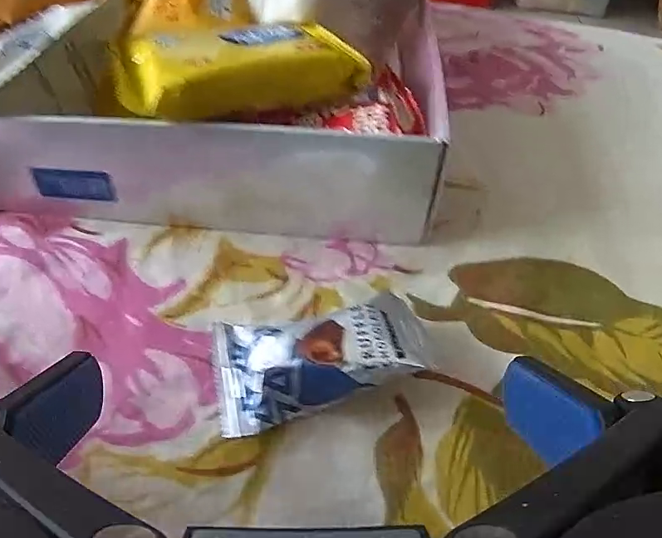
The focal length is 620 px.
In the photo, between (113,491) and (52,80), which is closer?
(113,491)

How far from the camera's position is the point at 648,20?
107.5 cm

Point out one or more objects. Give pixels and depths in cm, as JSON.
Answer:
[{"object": "blue-and-silver chocolate packet", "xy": [307, 365], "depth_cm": 16.6}]

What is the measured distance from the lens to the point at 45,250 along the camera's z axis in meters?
0.206

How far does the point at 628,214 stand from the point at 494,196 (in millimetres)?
59

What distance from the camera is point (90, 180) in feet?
0.662

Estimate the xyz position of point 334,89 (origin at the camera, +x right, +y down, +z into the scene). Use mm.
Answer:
(1, -63, 209)

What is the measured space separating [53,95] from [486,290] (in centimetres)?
16.7

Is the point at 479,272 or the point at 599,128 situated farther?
the point at 599,128

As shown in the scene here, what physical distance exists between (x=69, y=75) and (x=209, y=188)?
2.71 inches

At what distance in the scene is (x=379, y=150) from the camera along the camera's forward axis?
188mm

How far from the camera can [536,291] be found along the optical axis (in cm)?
20.8

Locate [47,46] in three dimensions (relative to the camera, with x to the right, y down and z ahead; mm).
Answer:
(-100, -77, 192)

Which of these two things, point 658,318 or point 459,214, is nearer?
point 658,318

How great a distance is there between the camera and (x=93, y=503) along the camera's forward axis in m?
0.065

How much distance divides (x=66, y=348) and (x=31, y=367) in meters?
0.013

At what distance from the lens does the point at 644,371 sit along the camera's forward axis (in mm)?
186

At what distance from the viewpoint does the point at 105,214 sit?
0.214 metres
